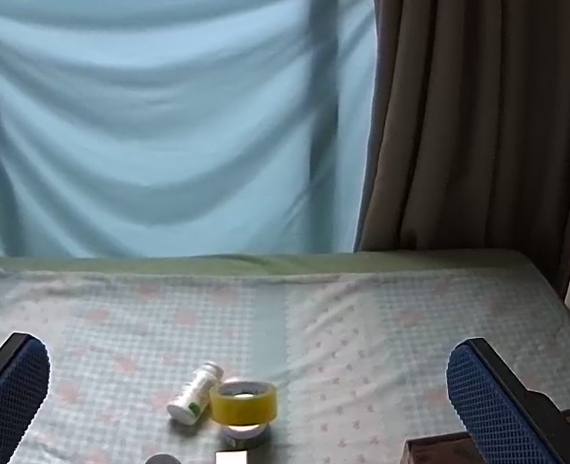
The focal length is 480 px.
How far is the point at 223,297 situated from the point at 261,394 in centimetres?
31.8

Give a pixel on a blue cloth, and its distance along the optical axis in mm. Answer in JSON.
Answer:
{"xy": [150, 118], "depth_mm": 1147}

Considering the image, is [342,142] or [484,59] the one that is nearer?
[484,59]

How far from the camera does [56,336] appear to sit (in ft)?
2.727

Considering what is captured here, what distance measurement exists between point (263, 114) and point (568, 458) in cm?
114.1

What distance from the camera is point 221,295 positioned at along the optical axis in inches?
37.45

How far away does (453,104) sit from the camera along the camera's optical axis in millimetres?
936

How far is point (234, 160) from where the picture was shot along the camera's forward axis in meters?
1.211

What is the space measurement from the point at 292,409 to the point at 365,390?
12.4 cm

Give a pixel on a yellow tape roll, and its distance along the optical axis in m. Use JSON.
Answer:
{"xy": [245, 402], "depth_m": 0.622}

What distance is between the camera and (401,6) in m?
0.856

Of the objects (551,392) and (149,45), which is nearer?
(551,392)

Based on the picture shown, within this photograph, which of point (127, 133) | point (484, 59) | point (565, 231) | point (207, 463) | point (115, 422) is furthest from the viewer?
point (127, 133)

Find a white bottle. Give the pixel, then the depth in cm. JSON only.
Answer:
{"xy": [197, 390], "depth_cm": 69.2}

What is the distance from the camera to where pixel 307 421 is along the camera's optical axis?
690 millimetres

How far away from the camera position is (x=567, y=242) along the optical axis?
3.376ft

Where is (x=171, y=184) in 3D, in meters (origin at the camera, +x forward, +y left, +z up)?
(1.234, 0.299, 0.125)

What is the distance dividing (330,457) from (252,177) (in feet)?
2.552

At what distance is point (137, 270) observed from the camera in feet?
3.310

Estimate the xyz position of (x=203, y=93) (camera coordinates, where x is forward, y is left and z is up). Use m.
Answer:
(1.125, 0.198, 0.340)
